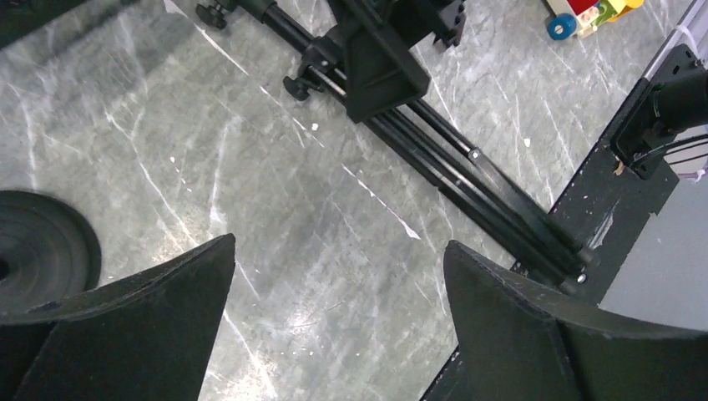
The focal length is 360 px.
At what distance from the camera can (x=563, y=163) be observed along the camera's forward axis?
423 mm

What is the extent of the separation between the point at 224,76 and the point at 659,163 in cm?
53.3

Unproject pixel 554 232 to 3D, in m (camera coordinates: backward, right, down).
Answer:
(-0.363, 0.204, 0.030)

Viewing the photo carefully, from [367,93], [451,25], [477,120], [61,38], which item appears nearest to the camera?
[451,25]

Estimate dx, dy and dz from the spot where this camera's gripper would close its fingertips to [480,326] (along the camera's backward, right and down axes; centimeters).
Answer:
(4.2, 4.4, 1.9)

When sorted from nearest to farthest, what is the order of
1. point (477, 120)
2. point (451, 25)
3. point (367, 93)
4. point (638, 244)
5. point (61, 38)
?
point (451, 25), point (367, 93), point (61, 38), point (477, 120), point (638, 244)

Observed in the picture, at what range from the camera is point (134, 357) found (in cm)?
8.0

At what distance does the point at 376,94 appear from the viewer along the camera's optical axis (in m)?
0.262

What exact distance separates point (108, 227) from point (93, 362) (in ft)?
0.878

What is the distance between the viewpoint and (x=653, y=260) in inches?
17.61

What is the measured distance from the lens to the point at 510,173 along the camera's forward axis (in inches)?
15.79

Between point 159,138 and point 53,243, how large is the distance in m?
0.111

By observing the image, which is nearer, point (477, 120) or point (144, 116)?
point (144, 116)

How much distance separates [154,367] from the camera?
0.289 ft

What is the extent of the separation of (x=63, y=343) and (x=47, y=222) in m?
0.274

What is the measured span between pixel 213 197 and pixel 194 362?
22.1 cm

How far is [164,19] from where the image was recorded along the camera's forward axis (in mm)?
312

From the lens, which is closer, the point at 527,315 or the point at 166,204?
the point at 527,315

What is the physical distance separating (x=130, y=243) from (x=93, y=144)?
0.086 meters

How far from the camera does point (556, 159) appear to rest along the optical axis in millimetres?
420

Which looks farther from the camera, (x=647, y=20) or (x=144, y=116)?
(x=647, y=20)

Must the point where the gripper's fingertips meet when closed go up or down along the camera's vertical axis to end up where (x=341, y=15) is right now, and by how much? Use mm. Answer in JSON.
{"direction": "up", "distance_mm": 133}

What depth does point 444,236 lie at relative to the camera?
37.3 centimetres

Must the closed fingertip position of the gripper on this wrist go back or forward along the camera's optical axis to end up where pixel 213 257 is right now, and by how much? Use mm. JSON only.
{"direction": "back", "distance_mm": 24}

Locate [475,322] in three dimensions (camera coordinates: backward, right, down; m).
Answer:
(-0.112, 0.038, 0.037)

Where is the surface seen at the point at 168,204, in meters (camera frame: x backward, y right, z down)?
(-0.303, -0.156, 0.001)

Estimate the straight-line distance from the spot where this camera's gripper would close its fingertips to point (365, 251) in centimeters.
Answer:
20.2
